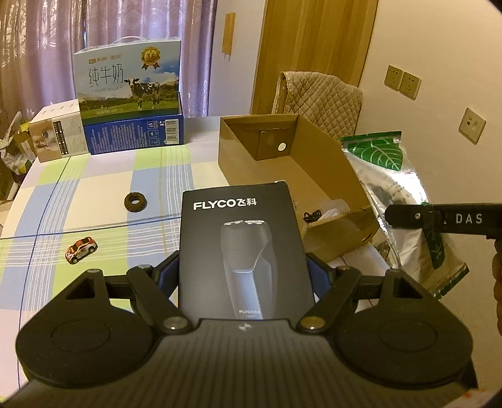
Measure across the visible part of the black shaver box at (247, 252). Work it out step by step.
Physical size ≈ 7.4 cm
Edges: (179, 252), (304, 253)
Apparent size = √((304 − 179)² + (253 − 252)²) = 125 px
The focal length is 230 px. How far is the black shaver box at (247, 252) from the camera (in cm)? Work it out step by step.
Depth = focal length × physical size ÷ apparent size = 230 × 7.4 ÷ 125 = 13.6 cm
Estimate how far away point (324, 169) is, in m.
0.523
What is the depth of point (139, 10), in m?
0.980
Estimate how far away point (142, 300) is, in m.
0.070
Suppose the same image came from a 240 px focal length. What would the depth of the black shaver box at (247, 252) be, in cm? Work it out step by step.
Depth = focal length × physical size ÷ apparent size = 240 × 7.4 ÷ 125 = 14.2 cm
